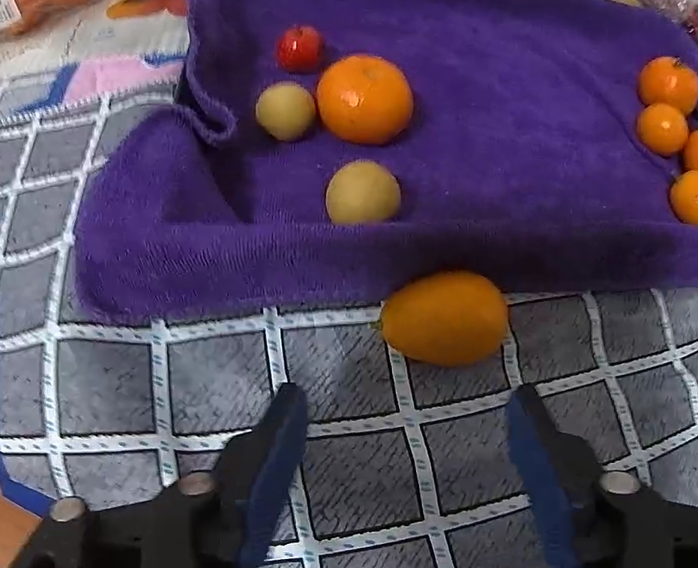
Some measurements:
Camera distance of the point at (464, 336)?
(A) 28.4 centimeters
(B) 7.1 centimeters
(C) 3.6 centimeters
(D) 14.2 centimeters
(D)
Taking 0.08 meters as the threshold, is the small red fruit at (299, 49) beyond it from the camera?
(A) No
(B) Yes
(B)
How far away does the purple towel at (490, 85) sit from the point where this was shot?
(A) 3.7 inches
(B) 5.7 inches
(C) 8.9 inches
(C)
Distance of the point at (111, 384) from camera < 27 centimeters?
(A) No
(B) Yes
(B)
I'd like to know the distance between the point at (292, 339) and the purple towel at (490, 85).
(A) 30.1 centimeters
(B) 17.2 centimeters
(B)
